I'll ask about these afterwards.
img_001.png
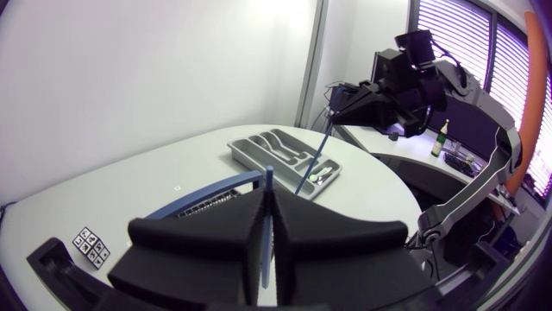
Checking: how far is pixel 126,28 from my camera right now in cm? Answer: 43.3 cm.
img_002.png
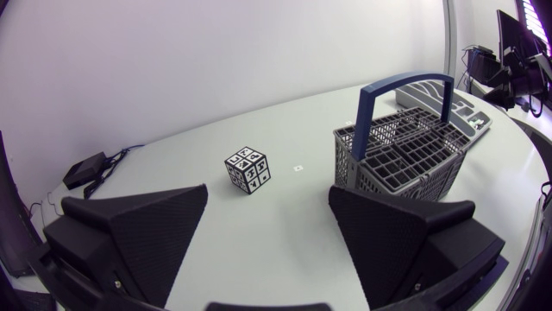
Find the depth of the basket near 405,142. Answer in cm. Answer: 23.4 cm.
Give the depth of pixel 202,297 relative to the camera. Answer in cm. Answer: 20.4 cm.
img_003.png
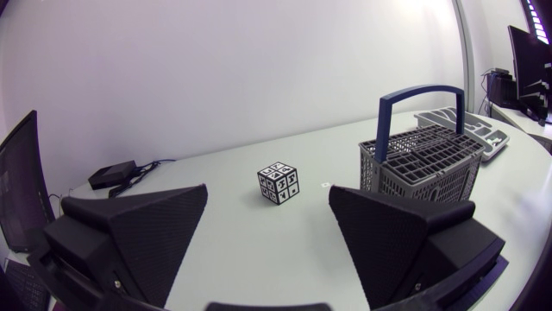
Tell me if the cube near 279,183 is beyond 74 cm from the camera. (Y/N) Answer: N.
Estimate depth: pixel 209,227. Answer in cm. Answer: 35.4 cm.
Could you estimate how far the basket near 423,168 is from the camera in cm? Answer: 19.1 cm.
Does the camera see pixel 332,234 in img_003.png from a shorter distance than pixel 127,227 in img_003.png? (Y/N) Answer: N.
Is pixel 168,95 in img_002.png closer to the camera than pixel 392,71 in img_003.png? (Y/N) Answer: Y.
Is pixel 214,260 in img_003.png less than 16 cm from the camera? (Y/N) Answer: N.
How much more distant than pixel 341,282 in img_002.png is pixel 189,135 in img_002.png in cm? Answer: 46.6 cm.
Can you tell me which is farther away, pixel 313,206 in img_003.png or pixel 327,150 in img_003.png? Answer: Pixel 327,150 in img_003.png.
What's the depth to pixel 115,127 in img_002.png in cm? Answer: 61.7 cm.
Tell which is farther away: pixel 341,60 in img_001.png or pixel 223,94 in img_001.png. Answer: Pixel 341,60 in img_001.png.
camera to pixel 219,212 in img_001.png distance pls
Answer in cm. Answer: 6.1 cm.
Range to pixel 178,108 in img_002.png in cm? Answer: 66.6 cm.
